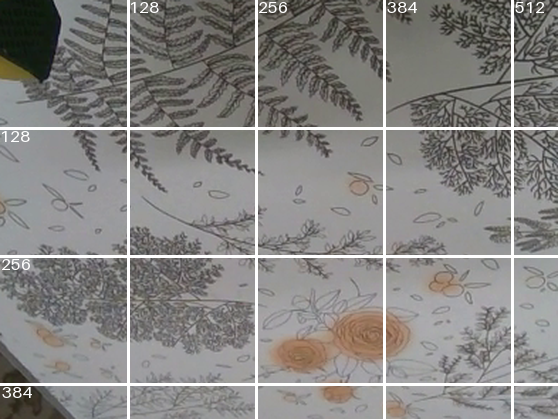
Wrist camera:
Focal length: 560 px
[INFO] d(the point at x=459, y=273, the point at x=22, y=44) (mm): 201
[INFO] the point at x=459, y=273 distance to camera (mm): 243
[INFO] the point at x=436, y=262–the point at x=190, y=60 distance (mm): 131
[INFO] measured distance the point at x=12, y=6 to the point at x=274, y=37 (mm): 112
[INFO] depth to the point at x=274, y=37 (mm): 192
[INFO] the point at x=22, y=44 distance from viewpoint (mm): 91
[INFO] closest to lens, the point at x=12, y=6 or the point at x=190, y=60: point at x=12, y=6
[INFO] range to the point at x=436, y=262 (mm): 240
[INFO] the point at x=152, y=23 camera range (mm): 196
